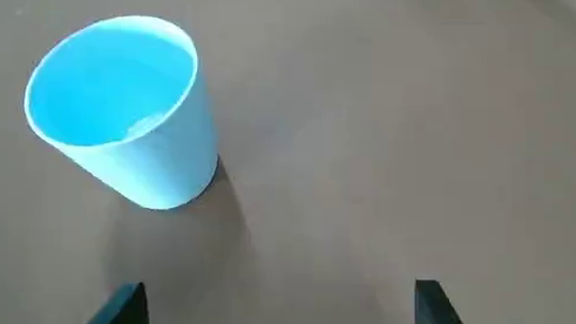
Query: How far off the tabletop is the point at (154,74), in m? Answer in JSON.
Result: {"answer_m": 0.050}
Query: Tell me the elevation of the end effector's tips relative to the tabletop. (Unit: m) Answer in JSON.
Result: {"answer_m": 0.071}
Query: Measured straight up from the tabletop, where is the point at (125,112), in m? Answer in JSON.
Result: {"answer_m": 0.029}
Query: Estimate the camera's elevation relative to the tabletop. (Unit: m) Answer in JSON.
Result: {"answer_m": 0.230}
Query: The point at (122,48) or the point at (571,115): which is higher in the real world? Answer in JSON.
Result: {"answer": "point at (122,48)"}
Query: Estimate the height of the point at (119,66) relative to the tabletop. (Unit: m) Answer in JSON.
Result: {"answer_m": 0.061}
